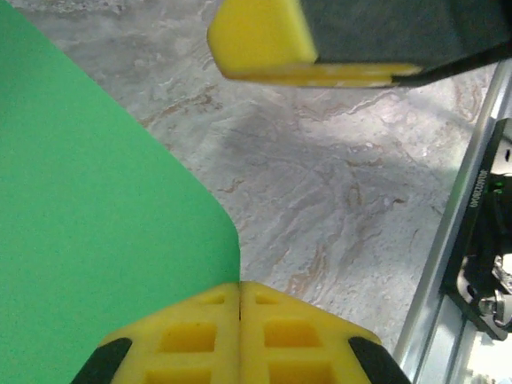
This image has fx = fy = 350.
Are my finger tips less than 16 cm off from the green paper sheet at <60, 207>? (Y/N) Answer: Y
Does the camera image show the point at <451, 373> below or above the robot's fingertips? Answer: below
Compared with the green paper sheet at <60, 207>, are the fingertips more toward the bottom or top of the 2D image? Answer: bottom
